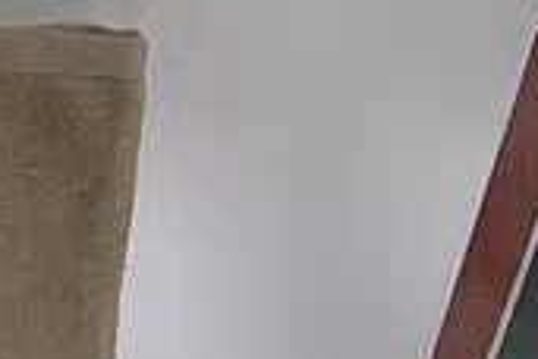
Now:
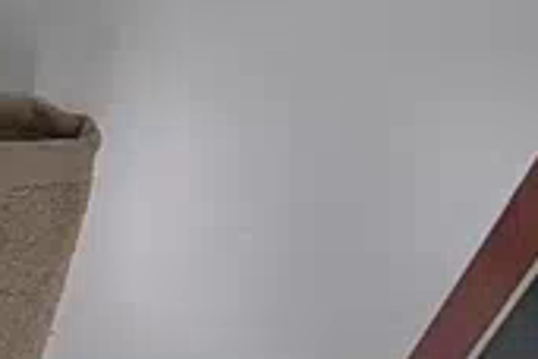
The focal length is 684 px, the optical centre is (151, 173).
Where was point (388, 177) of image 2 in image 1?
[393, 129]
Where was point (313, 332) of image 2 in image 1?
[355, 297]
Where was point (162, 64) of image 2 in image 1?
[193, 30]
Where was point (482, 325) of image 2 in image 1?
[488, 337]
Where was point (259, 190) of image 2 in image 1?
[288, 149]
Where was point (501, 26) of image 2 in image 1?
out of view
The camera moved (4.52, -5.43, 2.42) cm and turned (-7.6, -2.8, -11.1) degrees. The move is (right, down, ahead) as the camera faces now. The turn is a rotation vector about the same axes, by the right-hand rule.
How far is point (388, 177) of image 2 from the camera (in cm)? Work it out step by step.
Match in image 1: (393, 129)
Lens distortion: small
Without the rotation = (393, 129) rotated by (7.6, 2.8, 11.1) degrees = (448, 88)
Parallax in y = 88 - 177 = -89 px
Pixels from centre = 88 - 173 = -85 px
Depth = (focal length · move down - pixels from centre · move ahead) / parallax = (684 · (-5.43) - (-85) · 2.42) / (-89) = (-3714.12 - (-205.7)) / (-89) = -3508.42 / (-89) = 39.4 cm
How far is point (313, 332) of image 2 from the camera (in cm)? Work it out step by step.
Match in image 1: (355, 297)
Lens distortion: small
Without the rotation = (355, 297) rotated by (7.6, 2.8, 11.1) degrees = (369, 246)
Parallax in y = 246 - 332 = -86 px
Pixels from centre = 246 - 173 = 73 px
Depth = (focal length · move down - pixels from centre · move ahead) / parallax = (684 · (-5.43) - 73 · 2.42) / (-86) = (-3714.12 - 176.66) / (-86) = -3890.78 / (-86) = 45.2 cm
